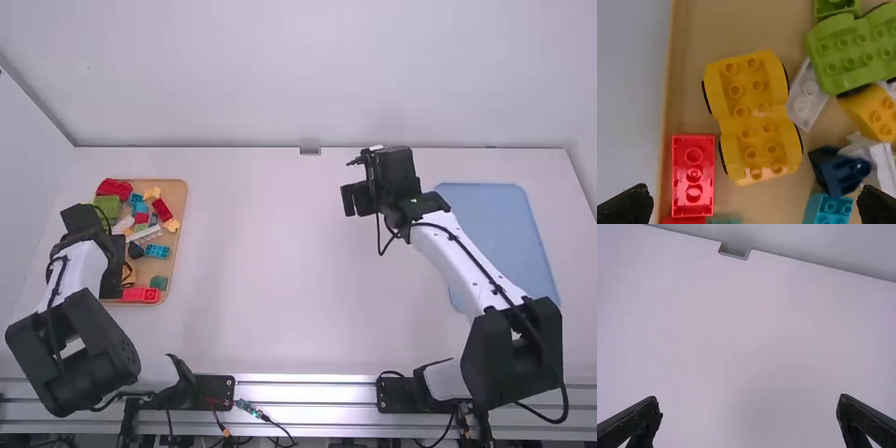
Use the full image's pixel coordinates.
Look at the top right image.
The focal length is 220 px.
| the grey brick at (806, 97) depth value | 177 mm |
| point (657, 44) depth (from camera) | 173 mm |
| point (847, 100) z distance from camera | 188 mm |
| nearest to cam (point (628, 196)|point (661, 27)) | point (628, 196) |
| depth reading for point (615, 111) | 172 mm |
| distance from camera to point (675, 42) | 174 mm |
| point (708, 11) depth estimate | 176 mm |
